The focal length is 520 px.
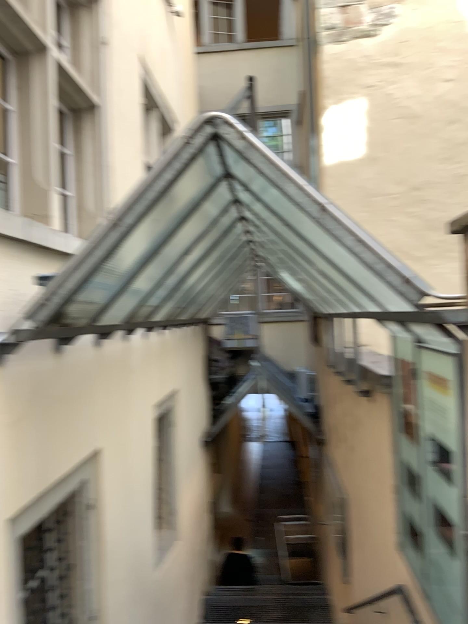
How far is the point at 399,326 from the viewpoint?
8.20 ft

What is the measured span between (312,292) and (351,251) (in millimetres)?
1694

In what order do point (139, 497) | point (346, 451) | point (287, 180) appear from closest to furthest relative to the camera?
1. point (287, 180)
2. point (139, 497)
3. point (346, 451)

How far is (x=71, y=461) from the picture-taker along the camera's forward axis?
2.90 m

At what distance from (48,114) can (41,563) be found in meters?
2.60

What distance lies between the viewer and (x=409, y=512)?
8.89ft

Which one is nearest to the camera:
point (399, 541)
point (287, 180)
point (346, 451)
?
point (287, 180)

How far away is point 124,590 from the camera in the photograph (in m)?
3.62

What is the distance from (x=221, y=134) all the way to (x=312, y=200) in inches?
17.4

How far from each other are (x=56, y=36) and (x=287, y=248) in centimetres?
193

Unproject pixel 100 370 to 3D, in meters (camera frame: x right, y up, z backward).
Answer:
(-0.89, -0.40, -3.44)

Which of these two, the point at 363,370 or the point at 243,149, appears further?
the point at 363,370

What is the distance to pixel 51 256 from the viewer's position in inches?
104

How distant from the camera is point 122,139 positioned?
161 inches

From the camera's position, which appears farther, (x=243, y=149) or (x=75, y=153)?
(x=75, y=153)

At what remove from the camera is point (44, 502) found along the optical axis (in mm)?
2496

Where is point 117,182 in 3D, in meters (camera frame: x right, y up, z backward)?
(-0.89, 0.96, -3.96)

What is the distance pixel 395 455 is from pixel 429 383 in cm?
85

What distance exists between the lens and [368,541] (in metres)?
3.71

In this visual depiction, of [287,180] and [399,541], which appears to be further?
[399,541]

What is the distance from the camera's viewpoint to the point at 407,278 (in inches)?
79.4

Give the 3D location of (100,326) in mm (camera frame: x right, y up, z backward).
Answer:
(-748, -91, -2898)

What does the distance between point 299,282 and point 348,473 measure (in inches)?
66.8
